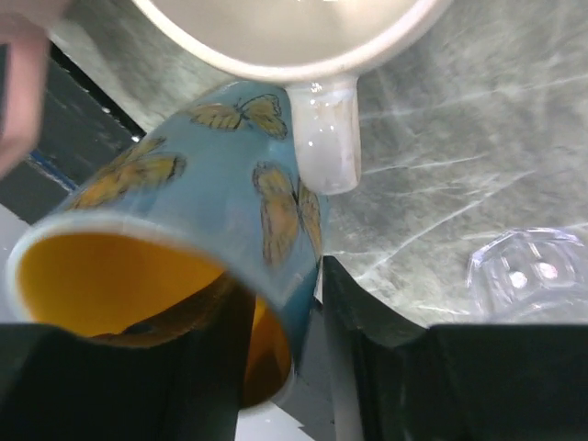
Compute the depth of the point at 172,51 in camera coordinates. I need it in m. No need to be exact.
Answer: 0.17m
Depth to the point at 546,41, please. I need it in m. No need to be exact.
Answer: 0.14m
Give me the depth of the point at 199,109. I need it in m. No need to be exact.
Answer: 0.13m
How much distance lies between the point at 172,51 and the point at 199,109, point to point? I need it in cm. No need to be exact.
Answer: 6cm
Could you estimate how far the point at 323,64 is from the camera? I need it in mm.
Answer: 78mm
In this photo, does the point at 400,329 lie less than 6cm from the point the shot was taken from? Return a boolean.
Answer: false
